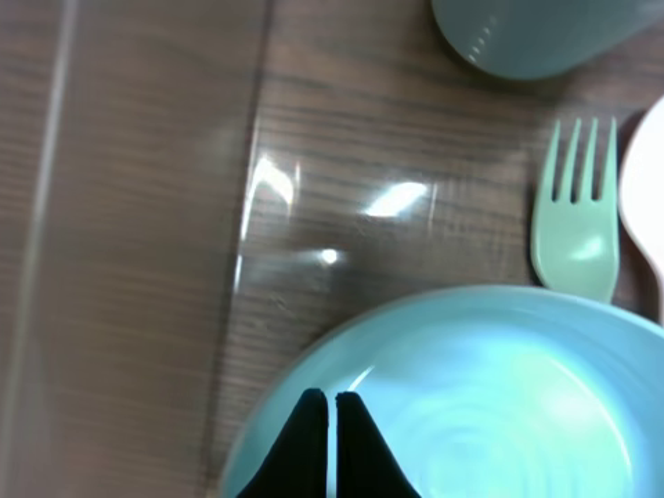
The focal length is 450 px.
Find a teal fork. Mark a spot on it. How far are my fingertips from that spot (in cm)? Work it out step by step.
Where the fingertips would meet: at (330, 409), depth ~ 9.5 cm
Teal fork: at (574, 230), depth ~ 13.7 cm
Forward = object depth - fingertip depth = 13.7 - 9.5 = 4.2 cm
Right of the fingertips ~ 7.5 cm
Down from the fingertips ~ -4.0 cm
Straight-line distance = sqrt(forward**2 + right**2 + down**2) = sqrt(4.2**2 + 7.5**2 + (-4.0)**2) = 9.5 cm
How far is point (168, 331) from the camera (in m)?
0.147
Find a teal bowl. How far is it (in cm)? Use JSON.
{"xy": [537, 396], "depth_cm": 13.0}
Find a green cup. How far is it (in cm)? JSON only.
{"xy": [524, 39], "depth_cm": 11.5}
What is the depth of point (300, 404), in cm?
8.5
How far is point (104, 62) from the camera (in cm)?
15.1
